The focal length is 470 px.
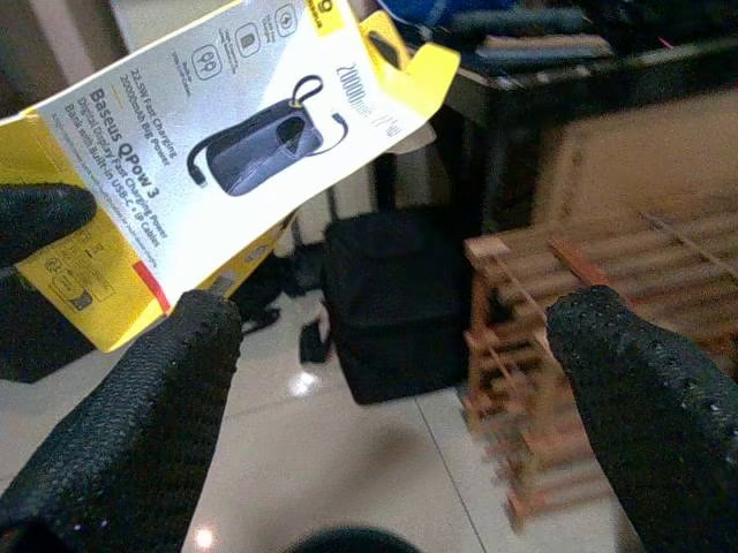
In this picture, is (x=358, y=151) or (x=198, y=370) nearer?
(x=198, y=370)

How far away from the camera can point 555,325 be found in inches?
4.00

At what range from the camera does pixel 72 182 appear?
165mm

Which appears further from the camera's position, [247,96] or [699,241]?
[699,241]

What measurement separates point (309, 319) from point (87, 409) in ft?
3.730

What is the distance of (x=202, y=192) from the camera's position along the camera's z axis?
0.195 meters

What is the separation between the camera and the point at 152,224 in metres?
0.187

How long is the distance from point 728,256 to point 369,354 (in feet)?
1.906

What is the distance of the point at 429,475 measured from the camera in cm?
84.9

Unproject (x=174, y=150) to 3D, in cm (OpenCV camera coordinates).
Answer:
(-7.7, -4.8, 18.4)

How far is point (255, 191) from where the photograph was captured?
201mm

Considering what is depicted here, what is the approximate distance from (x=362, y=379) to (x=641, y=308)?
55.0 cm

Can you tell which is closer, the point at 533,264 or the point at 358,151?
the point at 358,151

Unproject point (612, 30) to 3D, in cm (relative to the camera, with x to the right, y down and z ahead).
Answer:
(35.8, -35.5, 68.1)

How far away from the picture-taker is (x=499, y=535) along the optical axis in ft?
2.497

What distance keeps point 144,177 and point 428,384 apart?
84.9cm

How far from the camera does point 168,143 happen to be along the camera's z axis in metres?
0.182
